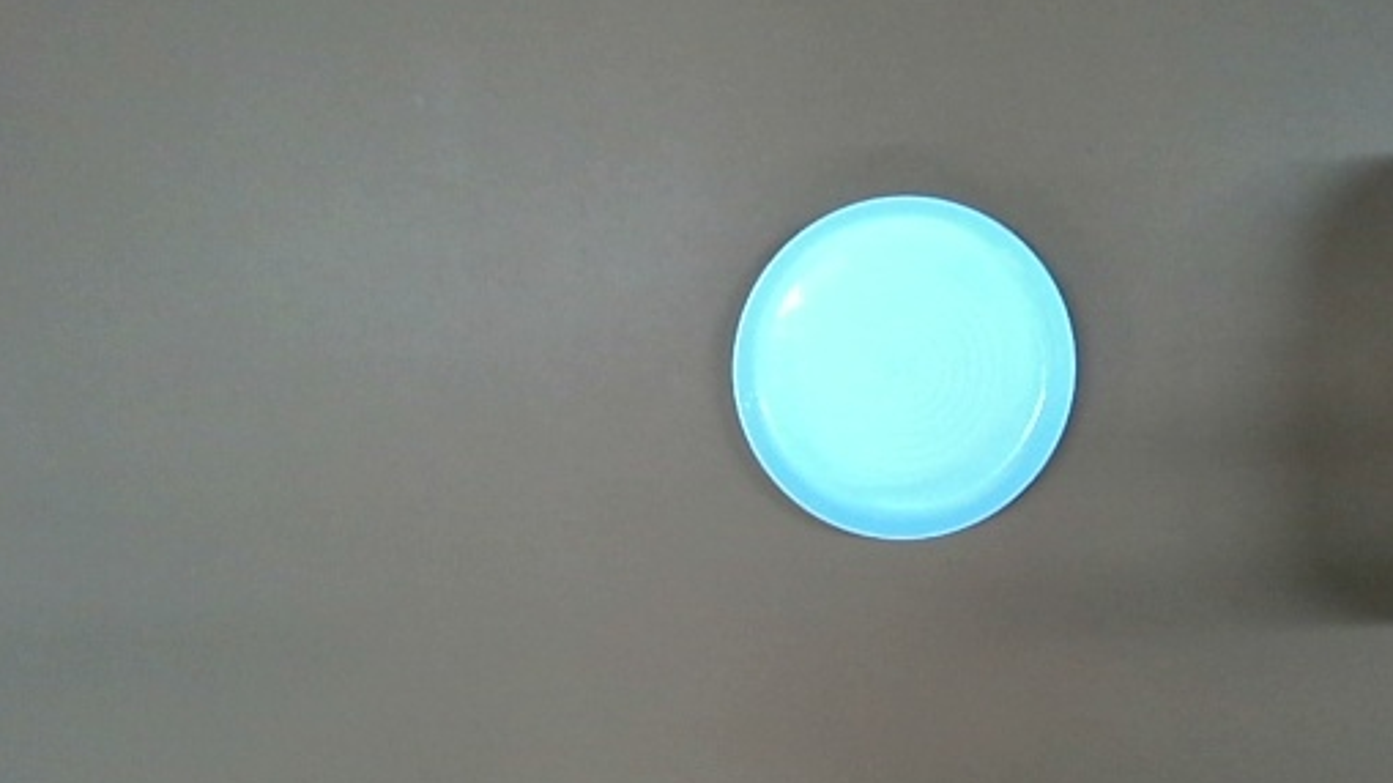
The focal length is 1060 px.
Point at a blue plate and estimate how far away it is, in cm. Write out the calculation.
Position in the image: (904, 362)
Endpoints: (734, 368), (1074, 368)
Span in pixels = 1074 − 734 = 340 px
Physical span ≈ 18.5 cm
Distance from the camera = focal length × physical span ÷ span in pixels = 1060 × 18.5 ÷ 340 = 57.7 cm
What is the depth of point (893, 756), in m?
0.632
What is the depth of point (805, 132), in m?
0.577
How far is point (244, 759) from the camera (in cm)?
65.6
